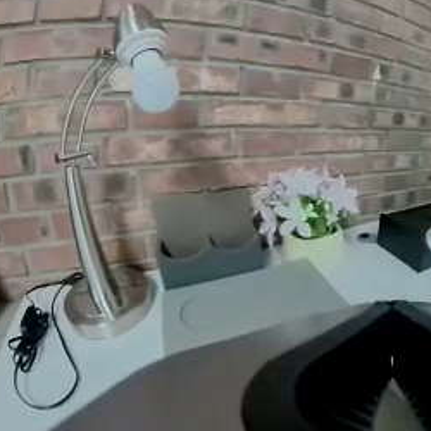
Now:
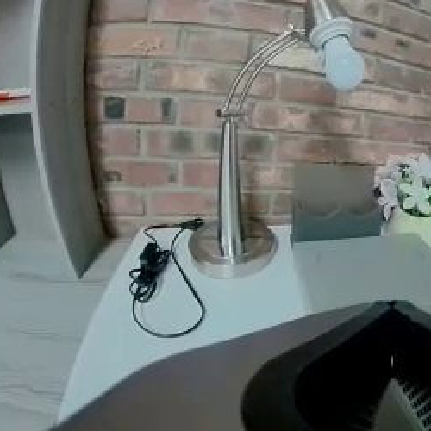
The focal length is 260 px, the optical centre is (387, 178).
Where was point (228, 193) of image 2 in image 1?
[86, 245]
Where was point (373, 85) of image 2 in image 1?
[239, 96]
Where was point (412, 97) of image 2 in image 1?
[291, 104]
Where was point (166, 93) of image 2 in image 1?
[23, 141]
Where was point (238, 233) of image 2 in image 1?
[108, 286]
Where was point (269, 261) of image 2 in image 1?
[146, 312]
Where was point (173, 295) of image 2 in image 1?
[51, 362]
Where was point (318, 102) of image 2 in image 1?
[176, 125]
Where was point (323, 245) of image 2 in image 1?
[197, 289]
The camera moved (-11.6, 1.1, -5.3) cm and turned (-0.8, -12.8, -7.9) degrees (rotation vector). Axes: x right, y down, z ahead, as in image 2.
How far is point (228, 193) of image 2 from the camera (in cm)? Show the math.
In image 1: (86, 245)
Lens distortion: too large to triangulate
Estimated depth ≈ 37.4 cm
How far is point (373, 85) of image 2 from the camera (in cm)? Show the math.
In image 1: (239, 96)
Lens distortion: too large to triangulate
Estimated depth ≈ 52.5 cm
